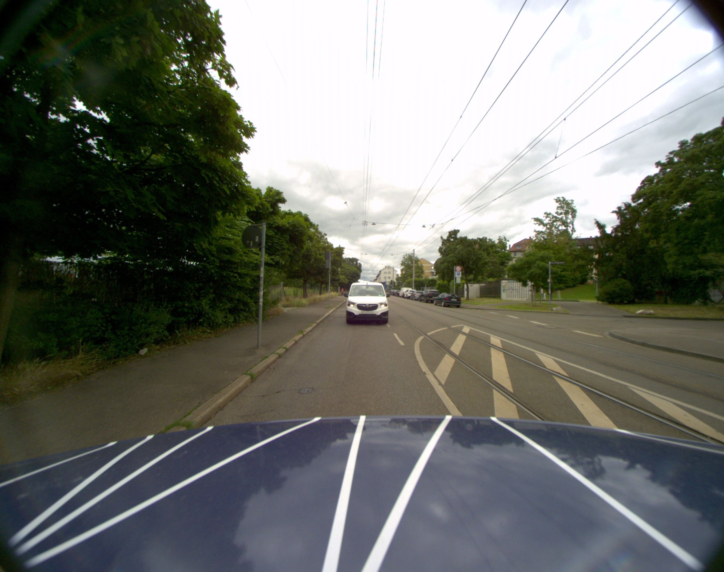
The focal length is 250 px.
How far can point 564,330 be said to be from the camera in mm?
10516

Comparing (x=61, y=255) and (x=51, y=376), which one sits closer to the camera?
(x=51, y=376)

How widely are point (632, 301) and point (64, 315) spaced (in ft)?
114

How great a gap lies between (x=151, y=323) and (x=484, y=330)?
10.4 meters

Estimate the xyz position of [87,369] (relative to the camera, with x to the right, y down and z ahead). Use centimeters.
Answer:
(-415, 121, 382)

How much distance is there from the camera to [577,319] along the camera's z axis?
15025 millimetres

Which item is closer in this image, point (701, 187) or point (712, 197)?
point (712, 197)

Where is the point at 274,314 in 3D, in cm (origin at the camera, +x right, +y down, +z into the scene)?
(-429, 122, 1228)

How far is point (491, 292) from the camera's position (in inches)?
1428

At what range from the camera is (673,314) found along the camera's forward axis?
54.1ft

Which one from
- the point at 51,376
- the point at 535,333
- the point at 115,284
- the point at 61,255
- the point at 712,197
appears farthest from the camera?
the point at 712,197

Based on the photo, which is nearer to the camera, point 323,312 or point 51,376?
point 51,376

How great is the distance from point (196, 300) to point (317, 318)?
7.15m

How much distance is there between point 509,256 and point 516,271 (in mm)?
62291

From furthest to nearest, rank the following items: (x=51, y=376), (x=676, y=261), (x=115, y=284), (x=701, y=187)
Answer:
(x=676, y=261), (x=701, y=187), (x=115, y=284), (x=51, y=376)

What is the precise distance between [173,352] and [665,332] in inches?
635

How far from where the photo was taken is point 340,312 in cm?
1723

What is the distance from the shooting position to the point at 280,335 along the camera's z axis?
26.5 feet

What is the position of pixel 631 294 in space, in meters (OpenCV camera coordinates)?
(23.08, 0.51, 21.85)

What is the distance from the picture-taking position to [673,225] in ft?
58.2

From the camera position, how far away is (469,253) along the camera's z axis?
34068mm

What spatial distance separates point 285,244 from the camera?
32.9 ft

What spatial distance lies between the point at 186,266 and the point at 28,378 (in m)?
3.12
